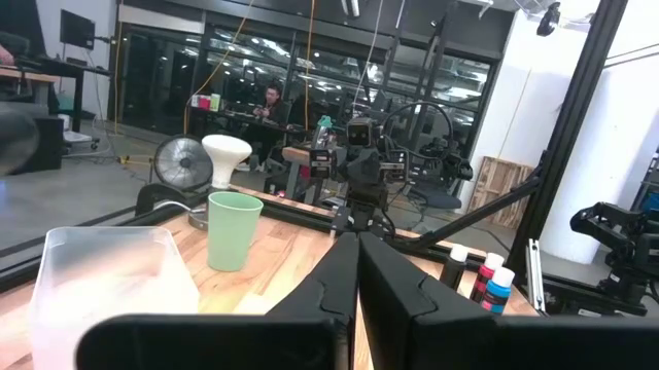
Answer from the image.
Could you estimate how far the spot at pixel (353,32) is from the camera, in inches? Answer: 168.9 inches or so.
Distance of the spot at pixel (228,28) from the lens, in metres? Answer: Somewhere near 4.343 metres.
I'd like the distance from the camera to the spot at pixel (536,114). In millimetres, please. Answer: 4181 millimetres.
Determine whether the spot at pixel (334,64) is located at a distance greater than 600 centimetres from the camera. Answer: Nope
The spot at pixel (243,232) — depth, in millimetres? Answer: Around 495 millimetres.
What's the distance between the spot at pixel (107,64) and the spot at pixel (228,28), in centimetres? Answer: They're about 155.3 centimetres apart.
